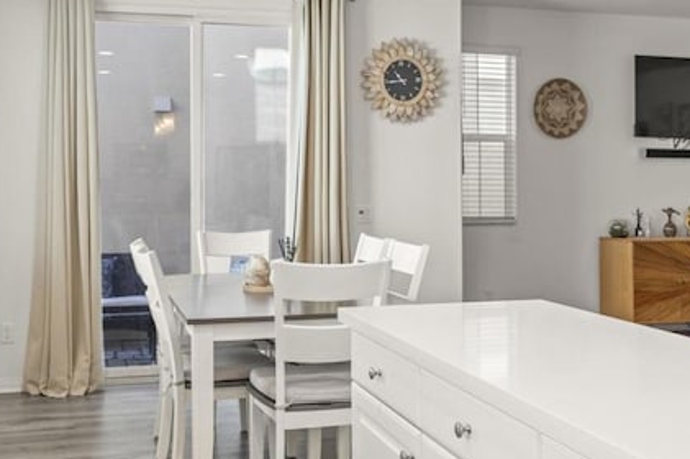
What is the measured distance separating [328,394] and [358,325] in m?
0.93

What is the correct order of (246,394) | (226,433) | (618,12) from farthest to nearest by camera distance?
(618,12) > (226,433) > (246,394)

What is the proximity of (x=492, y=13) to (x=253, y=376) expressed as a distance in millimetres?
4448

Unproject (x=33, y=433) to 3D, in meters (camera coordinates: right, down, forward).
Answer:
(-1.51, 0.99, 4.12)

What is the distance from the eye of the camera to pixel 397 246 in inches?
150

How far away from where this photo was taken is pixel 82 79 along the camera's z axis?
4.94 meters

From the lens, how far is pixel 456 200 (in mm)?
5770

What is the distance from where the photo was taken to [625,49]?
7061 millimetres

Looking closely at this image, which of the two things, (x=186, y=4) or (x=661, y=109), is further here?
(x=661, y=109)

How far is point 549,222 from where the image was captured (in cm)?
693

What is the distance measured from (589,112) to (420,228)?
7.16 feet

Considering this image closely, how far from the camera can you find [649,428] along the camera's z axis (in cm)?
116

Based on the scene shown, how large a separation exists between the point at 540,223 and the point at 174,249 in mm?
3052

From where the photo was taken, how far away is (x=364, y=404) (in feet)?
7.12

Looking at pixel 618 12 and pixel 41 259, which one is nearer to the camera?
pixel 41 259

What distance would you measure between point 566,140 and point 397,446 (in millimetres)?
5426

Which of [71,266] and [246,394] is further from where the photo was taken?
[71,266]

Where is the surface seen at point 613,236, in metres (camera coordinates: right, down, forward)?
(2.17, 0.06, 6.97)

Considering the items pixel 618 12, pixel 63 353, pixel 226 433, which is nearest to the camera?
pixel 226 433

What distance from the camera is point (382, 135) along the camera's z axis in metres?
5.64

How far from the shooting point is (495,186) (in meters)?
6.79

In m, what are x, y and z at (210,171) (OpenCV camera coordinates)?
(-0.87, -0.38, 5.46)

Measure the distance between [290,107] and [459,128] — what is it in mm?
1159
